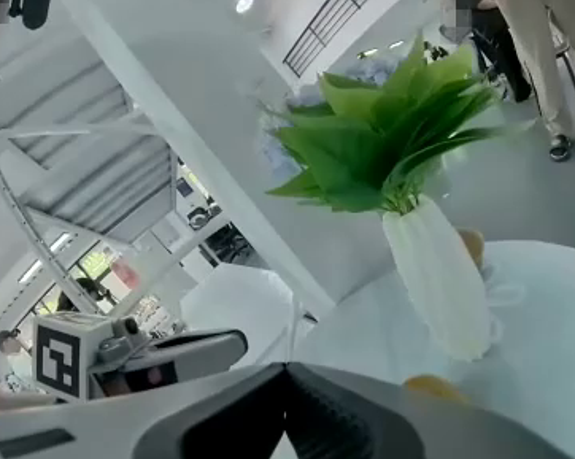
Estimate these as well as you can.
Depth ordering question: pixel x=294, y=73 in front of pixel x=181, y=48 relative to the camera? Write 1 for yes and 0 for no.
0
What depth would a depth sensor at the camera report for pixel x=366, y=335? Use a full sentence.
Looking through the camera, pixel x=366, y=335 is about 37.7 cm away.
depth of pixel x=165, y=310
Use a full sentence.
Measured from the camera, pixel x=165, y=310 is 356.8 cm away.
Check the photo: how much farther is pixel x=138, y=83 than pixel x=432, y=132? Use a full sentence.
The camera's distance to pixel x=138, y=83 is greater than its distance to pixel x=432, y=132 by 32.3 cm.
